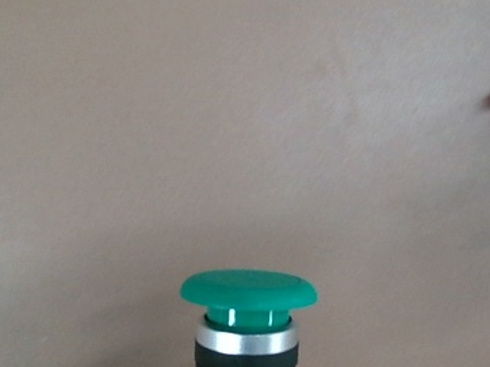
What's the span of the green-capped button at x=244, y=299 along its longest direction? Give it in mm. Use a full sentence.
The span of the green-capped button at x=244, y=299 along its longest direction is 33 millimeters.
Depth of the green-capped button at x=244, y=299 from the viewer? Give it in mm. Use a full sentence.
From where the picture was taken, the green-capped button at x=244, y=299 is about 134 millimeters away.
